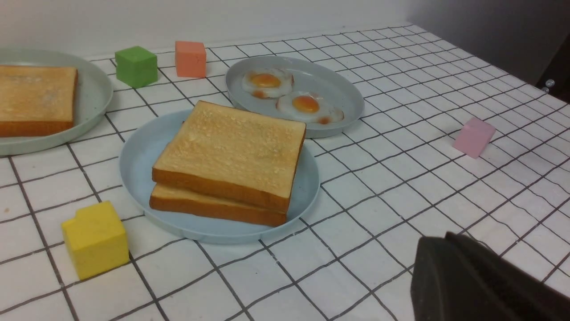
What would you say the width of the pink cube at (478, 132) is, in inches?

1.5 in

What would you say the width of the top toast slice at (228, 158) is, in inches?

4.5 in

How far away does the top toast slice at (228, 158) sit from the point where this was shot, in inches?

14.2 in

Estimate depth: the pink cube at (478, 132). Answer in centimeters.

52.7 cm

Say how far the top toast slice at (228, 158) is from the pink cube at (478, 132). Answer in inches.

13.6 in

